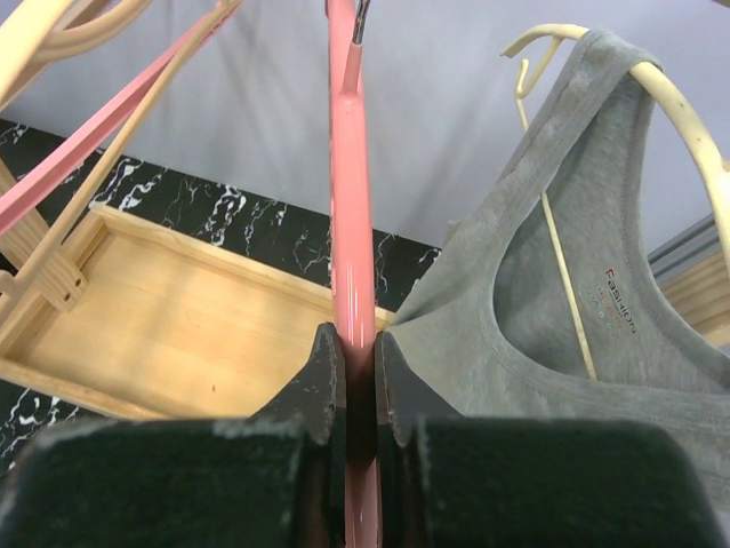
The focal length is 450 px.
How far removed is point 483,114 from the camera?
513 millimetres

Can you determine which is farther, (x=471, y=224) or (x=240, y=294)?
(x=240, y=294)

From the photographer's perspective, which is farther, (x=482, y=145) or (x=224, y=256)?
(x=224, y=256)

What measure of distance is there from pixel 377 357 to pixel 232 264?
529 millimetres

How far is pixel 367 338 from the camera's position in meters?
0.12

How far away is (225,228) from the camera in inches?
26.88

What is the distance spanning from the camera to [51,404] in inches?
20.53

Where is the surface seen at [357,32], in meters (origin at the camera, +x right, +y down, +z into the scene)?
(-0.003, -0.078, 0.144)

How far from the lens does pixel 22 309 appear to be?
512mm

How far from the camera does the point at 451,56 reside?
1.511 ft

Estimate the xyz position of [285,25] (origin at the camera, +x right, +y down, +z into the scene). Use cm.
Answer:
(-8.3, -25.9, 46.8)

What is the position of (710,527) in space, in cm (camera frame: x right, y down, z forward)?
(2.3, 1.7, 2.9)

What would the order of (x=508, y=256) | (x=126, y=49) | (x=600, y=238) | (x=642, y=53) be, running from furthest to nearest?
1. (x=126, y=49)
2. (x=508, y=256)
3. (x=600, y=238)
4. (x=642, y=53)

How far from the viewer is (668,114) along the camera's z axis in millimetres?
208

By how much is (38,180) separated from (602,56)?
0.32m

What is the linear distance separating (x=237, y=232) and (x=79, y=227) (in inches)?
8.05

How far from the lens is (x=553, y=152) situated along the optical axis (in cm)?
28.2

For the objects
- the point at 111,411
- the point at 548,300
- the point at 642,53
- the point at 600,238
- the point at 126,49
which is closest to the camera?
the point at 642,53

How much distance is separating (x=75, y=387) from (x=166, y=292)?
0.16 m

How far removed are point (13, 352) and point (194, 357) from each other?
197mm

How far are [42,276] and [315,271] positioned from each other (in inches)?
13.39

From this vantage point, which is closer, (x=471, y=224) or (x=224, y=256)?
(x=471, y=224)

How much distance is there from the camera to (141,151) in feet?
2.27
